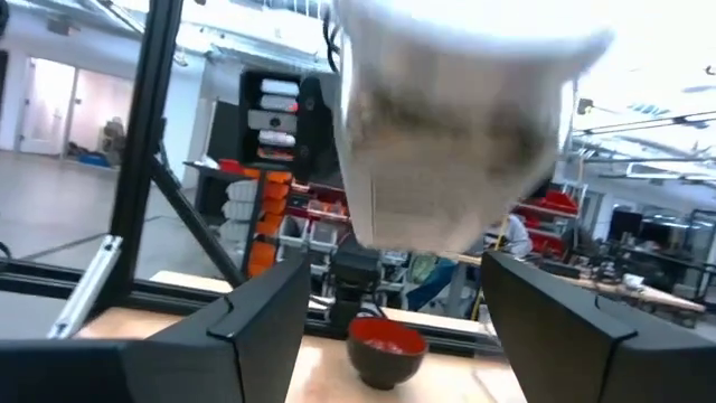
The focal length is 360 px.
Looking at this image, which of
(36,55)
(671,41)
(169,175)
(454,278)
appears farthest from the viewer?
(36,55)

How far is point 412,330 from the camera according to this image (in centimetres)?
53.8

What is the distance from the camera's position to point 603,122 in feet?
15.146

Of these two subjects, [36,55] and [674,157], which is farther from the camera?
[674,157]

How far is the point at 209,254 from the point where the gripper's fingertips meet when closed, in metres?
0.522

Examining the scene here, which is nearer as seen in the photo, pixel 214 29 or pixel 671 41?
pixel 671 41

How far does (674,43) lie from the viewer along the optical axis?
3446 mm

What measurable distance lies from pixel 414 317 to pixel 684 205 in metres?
5.814

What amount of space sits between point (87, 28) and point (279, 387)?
5.742m

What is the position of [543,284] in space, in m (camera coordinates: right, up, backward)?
(0.041, -0.018, -0.080)

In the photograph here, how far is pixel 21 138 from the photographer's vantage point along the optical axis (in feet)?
14.044

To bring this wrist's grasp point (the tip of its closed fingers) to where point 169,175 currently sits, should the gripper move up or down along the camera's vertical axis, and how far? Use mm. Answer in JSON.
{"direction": "up", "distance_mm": 61}

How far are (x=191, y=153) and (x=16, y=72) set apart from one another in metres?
2.095

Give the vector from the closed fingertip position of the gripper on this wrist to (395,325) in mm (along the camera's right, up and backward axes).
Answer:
(43, -169, -446)

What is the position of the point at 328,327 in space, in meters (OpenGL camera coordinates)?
(-0.054, -0.209, -0.608)

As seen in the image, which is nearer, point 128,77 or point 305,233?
point 305,233

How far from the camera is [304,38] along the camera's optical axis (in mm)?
4195

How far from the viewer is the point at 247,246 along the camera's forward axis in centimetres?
266.5

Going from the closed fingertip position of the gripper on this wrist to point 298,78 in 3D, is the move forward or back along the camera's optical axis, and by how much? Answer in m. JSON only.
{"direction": "forward", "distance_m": 0.088}

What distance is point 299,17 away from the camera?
4153mm

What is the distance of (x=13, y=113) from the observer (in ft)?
13.788

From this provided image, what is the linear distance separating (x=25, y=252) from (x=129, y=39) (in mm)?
3060

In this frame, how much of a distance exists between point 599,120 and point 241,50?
4659 mm

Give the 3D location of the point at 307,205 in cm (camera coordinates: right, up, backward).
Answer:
(-36.9, -1.5, -250.6)

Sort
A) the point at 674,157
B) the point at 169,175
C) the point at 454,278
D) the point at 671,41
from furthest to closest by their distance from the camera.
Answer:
the point at 674,157
the point at 671,41
the point at 454,278
the point at 169,175

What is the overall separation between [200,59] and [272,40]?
1.134m

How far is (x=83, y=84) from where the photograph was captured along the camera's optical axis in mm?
4331
